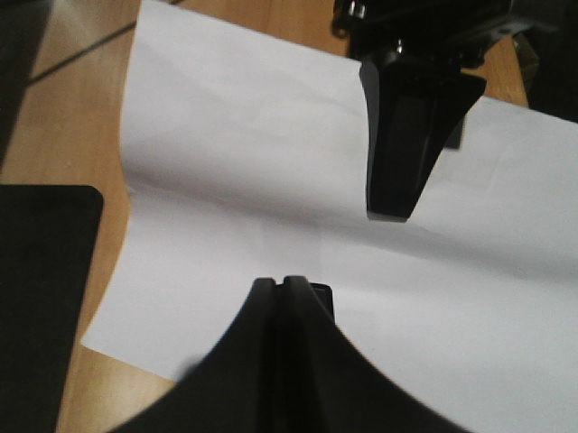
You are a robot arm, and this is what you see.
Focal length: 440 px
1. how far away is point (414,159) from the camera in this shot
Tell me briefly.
21.0 cm.
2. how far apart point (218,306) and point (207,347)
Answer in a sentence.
My estimate is 2.4 cm.
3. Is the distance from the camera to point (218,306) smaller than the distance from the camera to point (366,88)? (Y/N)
N.
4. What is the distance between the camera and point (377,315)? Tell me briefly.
Looks like 25.8 cm.
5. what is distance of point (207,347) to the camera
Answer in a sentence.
I'd say 25.9 cm.
